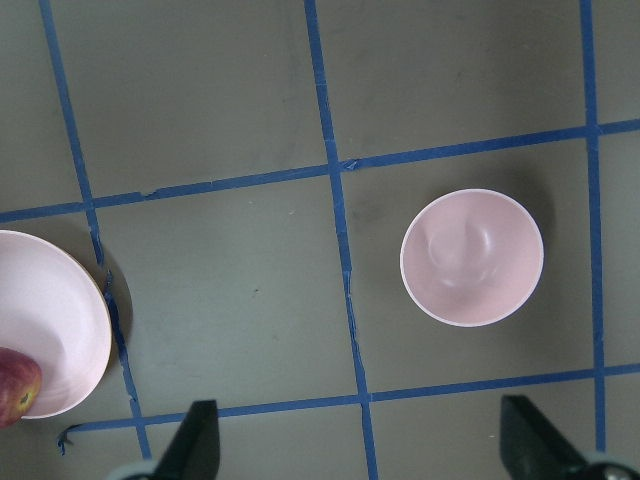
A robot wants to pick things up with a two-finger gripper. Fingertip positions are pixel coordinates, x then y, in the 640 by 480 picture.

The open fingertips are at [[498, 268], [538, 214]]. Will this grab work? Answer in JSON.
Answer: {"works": false, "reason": "slips"}

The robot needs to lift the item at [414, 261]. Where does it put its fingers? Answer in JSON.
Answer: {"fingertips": [[472, 239], [518, 192]]}

